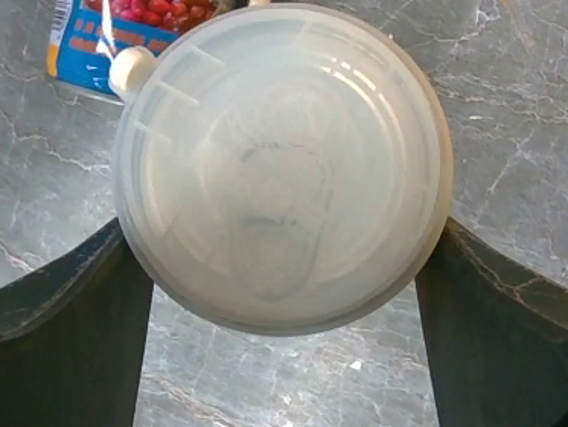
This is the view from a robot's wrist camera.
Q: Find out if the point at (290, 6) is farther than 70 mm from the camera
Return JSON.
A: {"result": true}
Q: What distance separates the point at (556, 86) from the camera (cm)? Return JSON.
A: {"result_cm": 24.6}
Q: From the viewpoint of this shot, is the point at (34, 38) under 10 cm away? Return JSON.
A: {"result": false}
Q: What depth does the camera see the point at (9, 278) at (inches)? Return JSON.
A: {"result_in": 11.5}
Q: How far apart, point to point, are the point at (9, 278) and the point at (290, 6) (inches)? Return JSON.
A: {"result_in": 9.2}
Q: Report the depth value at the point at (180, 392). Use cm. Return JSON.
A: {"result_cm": 29.2}
